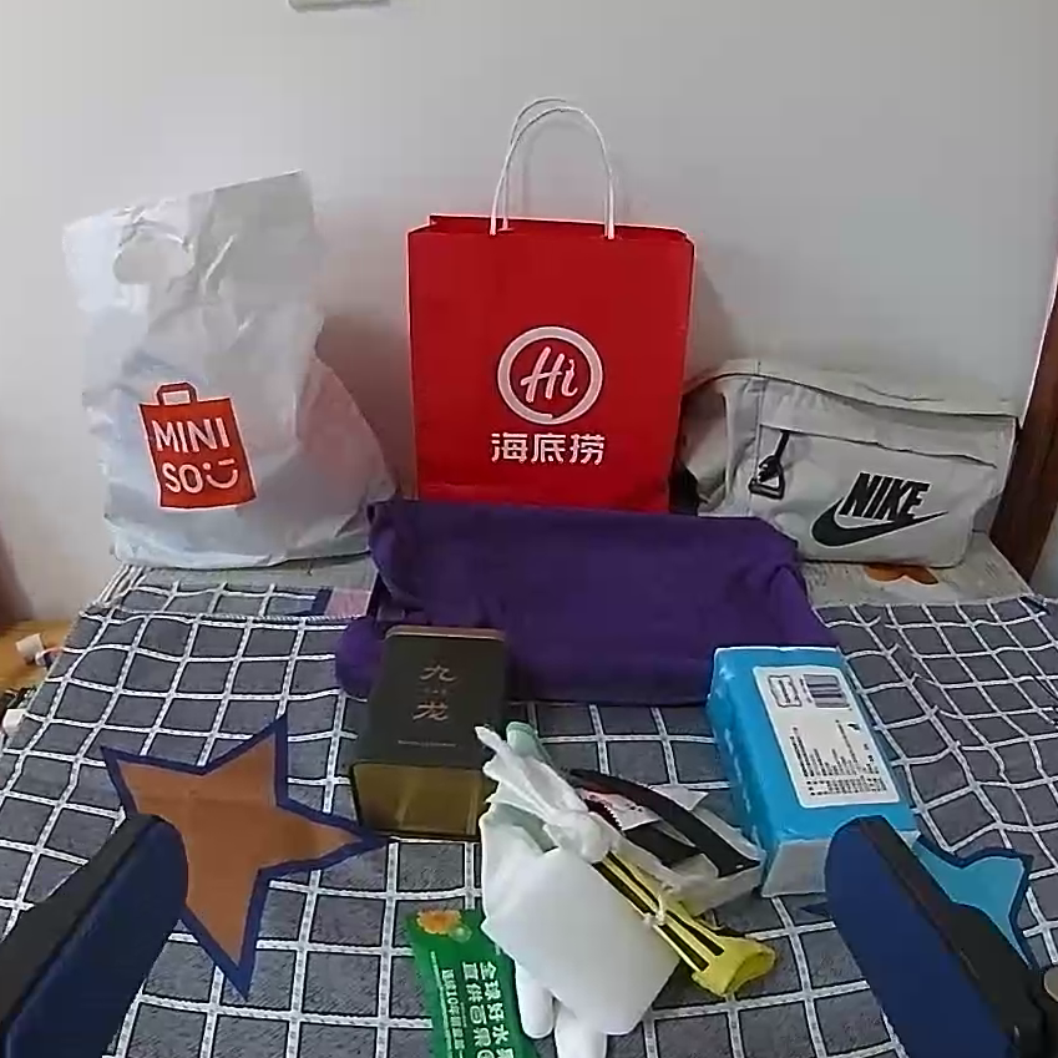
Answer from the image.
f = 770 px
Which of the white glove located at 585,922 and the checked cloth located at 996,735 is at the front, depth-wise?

white glove

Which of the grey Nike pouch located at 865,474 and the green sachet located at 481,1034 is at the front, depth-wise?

green sachet

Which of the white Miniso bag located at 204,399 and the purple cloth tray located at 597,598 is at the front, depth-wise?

white Miniso bag

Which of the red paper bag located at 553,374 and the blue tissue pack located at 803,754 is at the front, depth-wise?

blue tissue pack

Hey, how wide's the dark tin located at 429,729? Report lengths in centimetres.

6.5

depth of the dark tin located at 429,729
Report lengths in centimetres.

40.9

